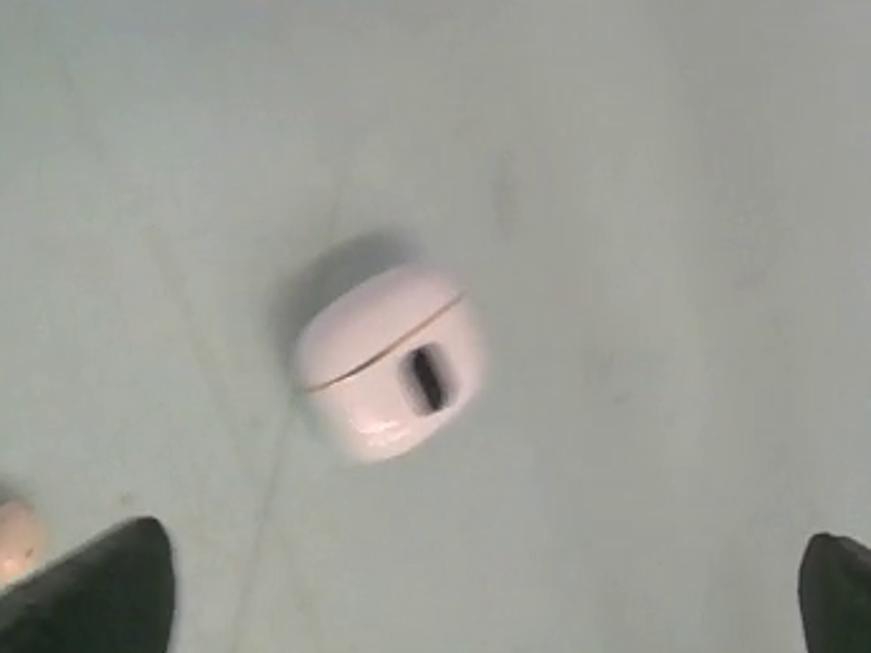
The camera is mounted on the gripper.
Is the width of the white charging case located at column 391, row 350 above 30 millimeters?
Yep
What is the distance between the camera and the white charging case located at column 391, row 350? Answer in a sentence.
In camera coordinates, the white charging case located at column 391, row 350 has a depth of 286 millimeters.
